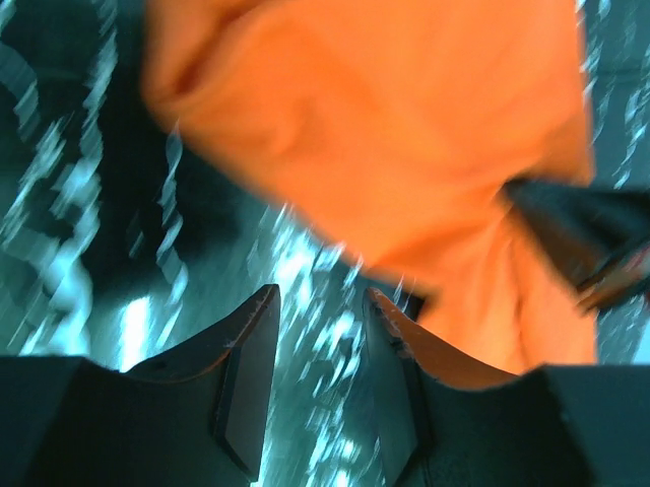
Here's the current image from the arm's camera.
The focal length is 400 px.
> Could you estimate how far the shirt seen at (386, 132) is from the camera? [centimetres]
18.9 centimetres
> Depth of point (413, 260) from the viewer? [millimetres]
233 millimetres
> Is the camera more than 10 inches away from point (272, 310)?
no
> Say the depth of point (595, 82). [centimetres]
30.5 centimetres
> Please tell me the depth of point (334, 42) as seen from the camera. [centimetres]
16.0 centimetres
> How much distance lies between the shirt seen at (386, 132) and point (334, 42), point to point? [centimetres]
4.8 centimetres
